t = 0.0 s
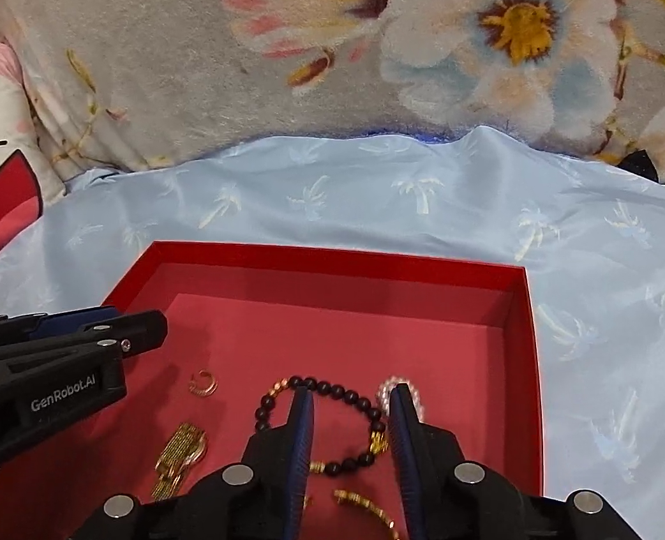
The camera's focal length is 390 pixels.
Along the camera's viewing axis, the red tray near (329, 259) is 22.9 cm out.
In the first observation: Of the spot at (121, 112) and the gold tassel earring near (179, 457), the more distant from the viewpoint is the spot at (121, 112).
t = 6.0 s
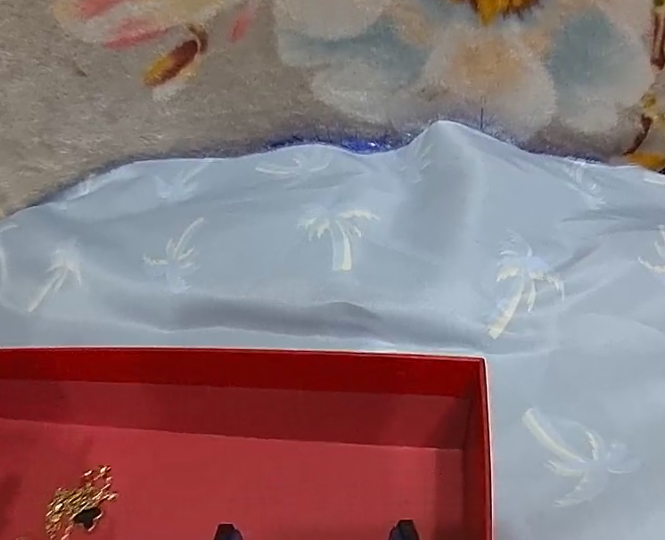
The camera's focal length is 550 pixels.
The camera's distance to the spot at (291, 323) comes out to 25.3 cm.
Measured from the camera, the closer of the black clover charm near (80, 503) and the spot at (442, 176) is the black clover charm near (80, 503).
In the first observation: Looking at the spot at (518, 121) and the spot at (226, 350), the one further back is the spot at (518, 121).
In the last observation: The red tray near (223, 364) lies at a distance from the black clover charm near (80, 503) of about 8.6 cm.
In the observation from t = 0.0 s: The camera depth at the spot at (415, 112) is 36.3 cm.
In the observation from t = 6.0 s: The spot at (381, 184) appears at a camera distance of 31.5 cm.
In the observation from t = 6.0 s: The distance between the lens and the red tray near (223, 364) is 19.4 cm.
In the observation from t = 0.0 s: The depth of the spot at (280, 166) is 38.4 cm.
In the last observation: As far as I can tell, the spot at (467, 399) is 18.4 cm from the camera.
